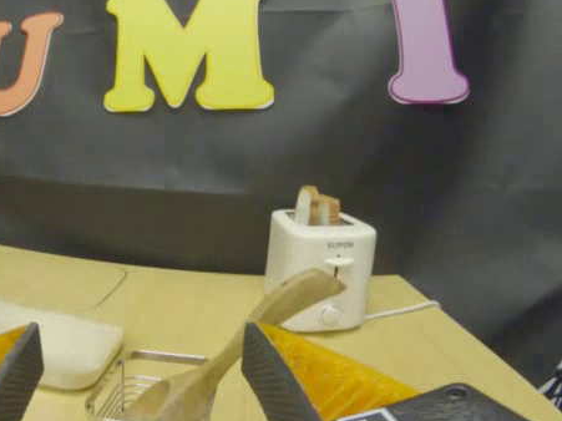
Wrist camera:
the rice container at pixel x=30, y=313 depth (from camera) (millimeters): 294
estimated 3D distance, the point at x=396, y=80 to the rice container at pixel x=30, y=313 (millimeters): 661
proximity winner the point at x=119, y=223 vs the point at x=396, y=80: point at x=396, y=80
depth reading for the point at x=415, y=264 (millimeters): 744
